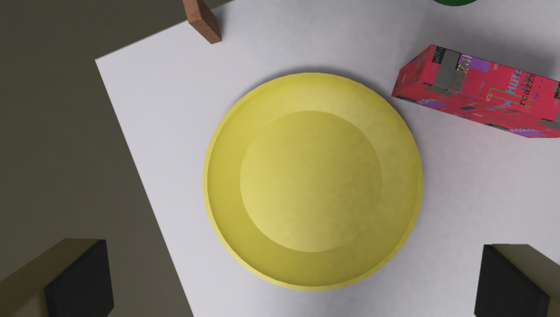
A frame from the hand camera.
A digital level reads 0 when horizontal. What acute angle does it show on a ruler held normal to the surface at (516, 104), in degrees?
89
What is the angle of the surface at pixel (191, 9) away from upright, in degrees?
90
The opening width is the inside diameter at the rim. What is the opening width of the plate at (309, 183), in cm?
18.5
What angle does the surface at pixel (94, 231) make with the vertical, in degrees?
90
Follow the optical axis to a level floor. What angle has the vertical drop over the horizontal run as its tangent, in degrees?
84
